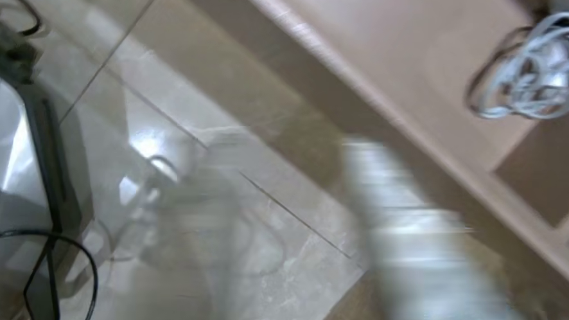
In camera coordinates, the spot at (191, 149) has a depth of 66 centimetres.
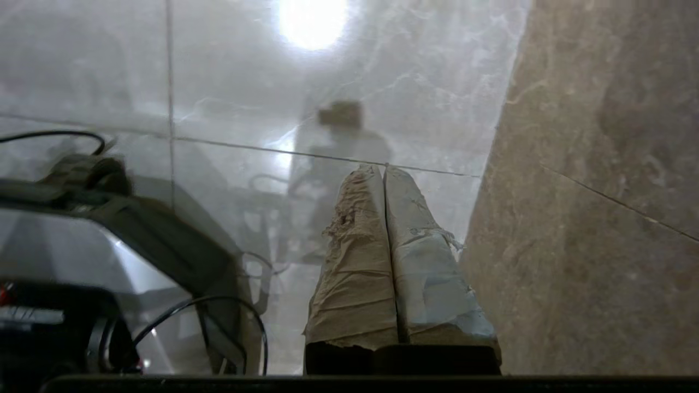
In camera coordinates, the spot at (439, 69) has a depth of 57 centimetres.
